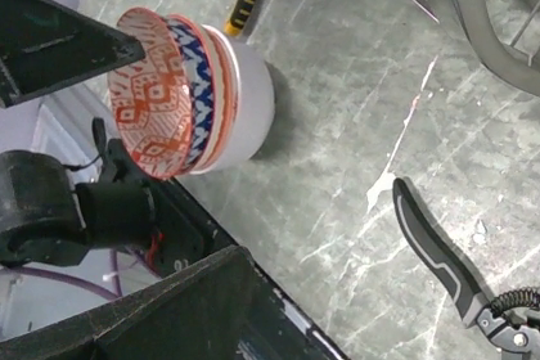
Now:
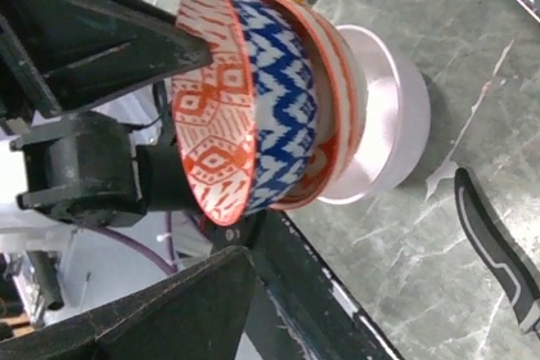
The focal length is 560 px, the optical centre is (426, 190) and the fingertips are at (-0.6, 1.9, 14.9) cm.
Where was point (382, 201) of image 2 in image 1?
[327, 217]
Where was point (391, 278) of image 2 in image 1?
[340, 290]
